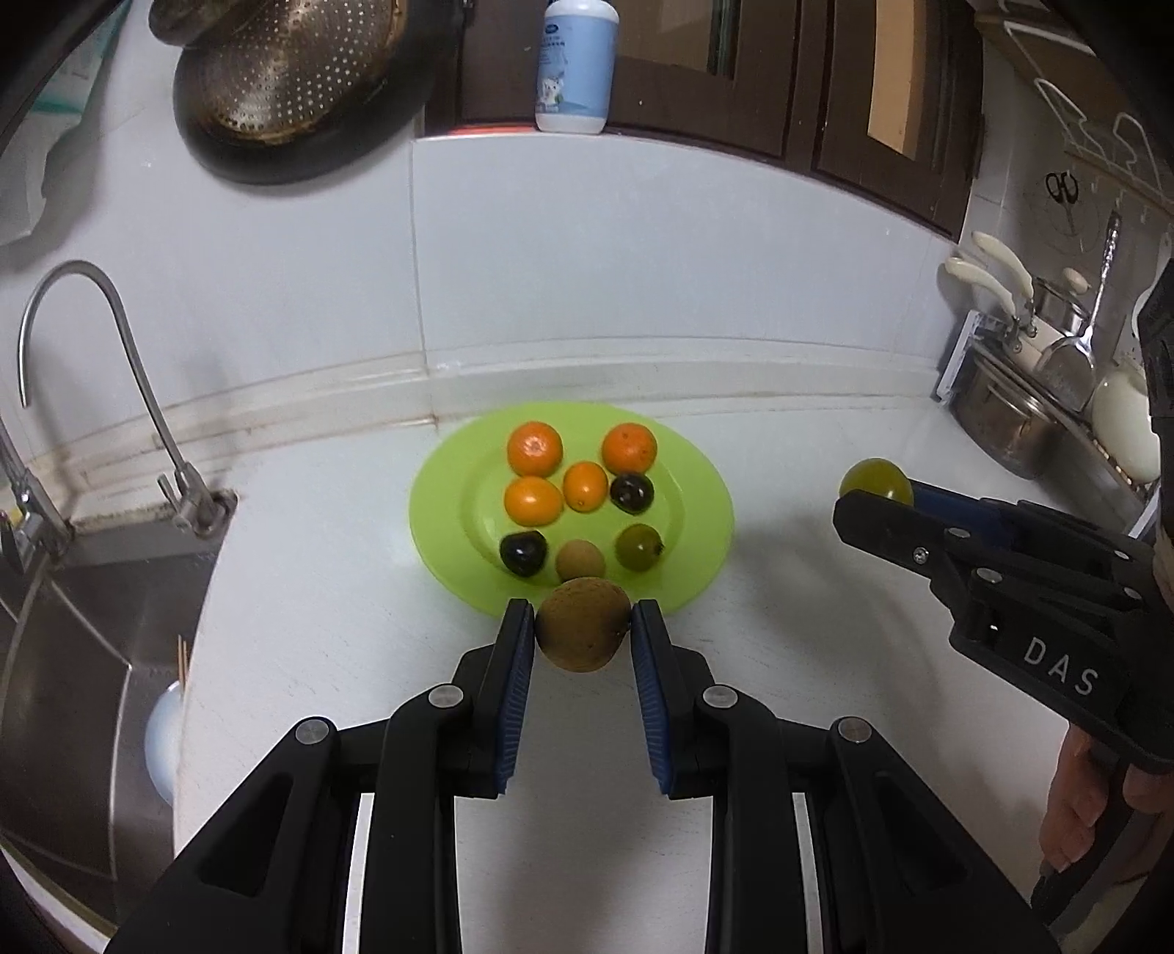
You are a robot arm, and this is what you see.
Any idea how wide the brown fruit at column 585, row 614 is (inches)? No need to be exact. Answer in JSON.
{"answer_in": 1}
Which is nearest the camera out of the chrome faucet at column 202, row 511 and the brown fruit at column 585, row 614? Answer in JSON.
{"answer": "brown fruit"}
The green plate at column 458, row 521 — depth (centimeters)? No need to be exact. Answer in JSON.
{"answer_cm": 29}
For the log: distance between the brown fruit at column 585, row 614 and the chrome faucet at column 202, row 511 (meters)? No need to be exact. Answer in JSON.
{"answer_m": 0.36}
